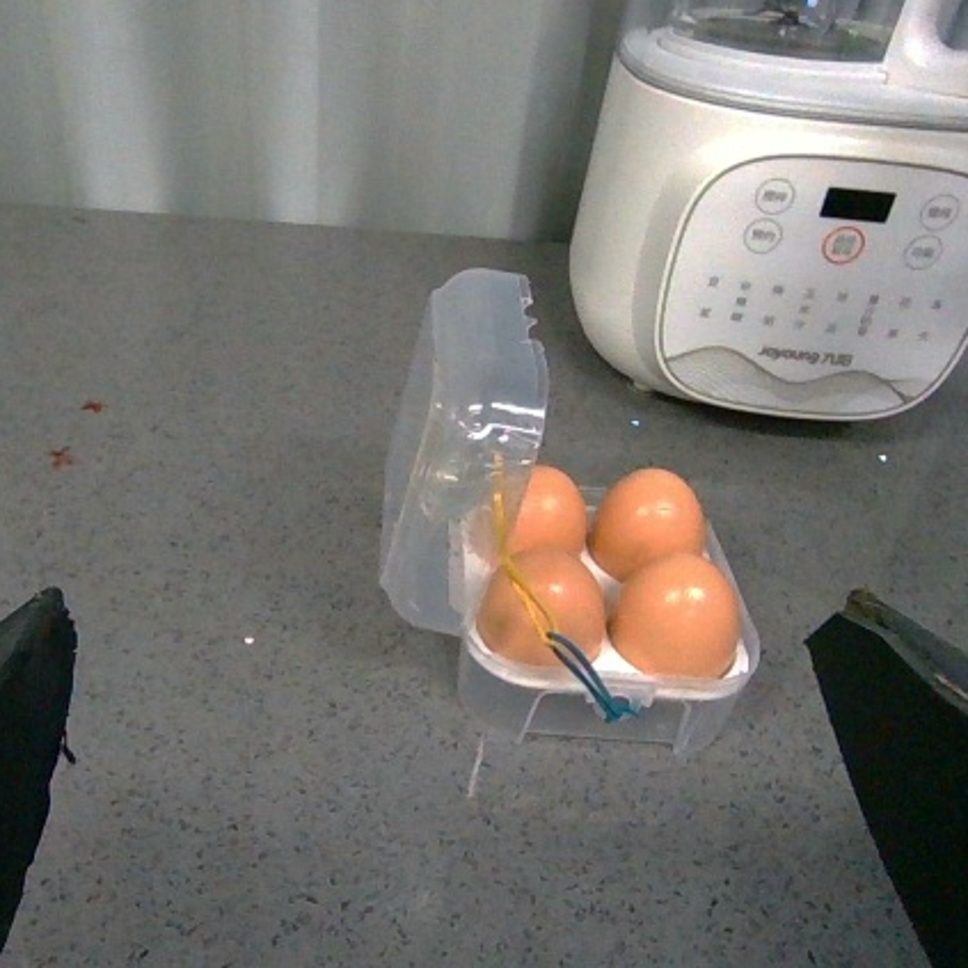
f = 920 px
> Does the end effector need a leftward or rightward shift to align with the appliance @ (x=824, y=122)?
Right, I think.
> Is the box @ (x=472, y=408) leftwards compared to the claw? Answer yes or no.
No
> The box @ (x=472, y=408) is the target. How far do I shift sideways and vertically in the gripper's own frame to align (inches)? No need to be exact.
Shift 1 in to the right and 2 in down.
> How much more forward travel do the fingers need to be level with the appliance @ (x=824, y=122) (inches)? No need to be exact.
The appliance @ (x=824, y=122): 13 in.
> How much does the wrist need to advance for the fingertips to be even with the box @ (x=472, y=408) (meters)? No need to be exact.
It's 0.14 m.
